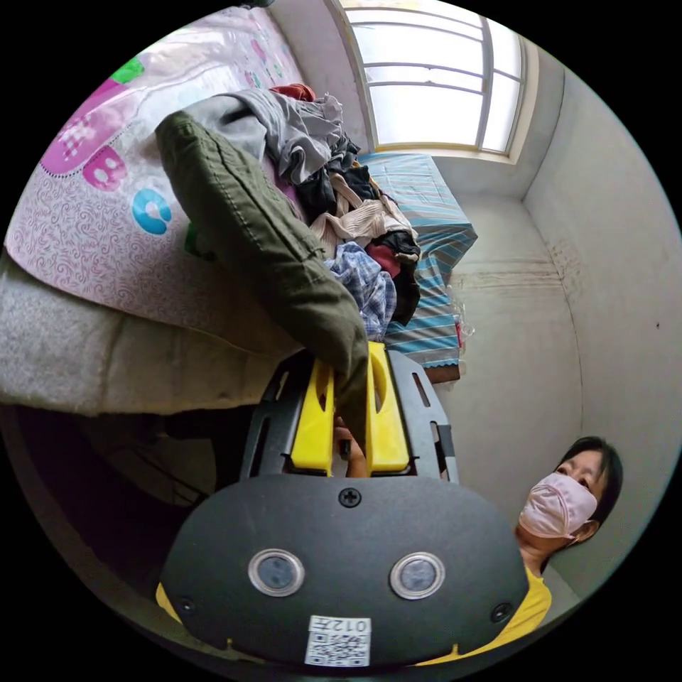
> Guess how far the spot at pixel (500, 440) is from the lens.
1450 mm.
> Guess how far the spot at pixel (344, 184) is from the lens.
677 mm.
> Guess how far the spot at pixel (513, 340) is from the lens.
1558 mm.
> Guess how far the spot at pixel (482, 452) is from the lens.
1479 mm.
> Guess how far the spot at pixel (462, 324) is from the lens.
1203 mm.
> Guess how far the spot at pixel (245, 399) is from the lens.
224 mm.
